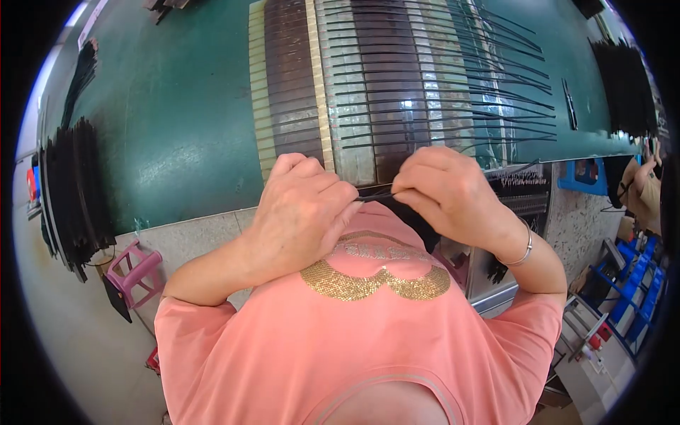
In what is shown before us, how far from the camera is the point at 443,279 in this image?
199 mm

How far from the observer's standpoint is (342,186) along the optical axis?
0.610ft

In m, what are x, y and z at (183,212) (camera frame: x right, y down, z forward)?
(-0.239, 0.009, 0.257)

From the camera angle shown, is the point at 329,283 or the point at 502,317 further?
the point at 502,317

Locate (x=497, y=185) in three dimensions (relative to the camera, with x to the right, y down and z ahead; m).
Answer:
(0.413, -0.058, 0.483)

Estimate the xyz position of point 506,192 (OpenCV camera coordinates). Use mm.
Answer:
(437, -38, 470)

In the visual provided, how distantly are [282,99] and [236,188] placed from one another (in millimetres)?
122

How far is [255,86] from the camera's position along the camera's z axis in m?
0.210

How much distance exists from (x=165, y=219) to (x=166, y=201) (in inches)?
1.20

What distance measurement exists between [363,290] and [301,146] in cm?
16.1

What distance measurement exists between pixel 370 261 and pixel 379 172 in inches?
3.89

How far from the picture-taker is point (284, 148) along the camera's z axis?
22.9 cm

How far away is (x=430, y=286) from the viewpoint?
0.189 meters

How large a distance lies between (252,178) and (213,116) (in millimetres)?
100

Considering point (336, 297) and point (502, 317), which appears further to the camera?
point (502, 317)

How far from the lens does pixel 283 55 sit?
195 millimetres

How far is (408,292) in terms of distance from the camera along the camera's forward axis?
184mm

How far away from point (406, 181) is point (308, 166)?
90 millimetres

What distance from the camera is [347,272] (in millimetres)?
193

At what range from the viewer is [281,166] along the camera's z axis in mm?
193
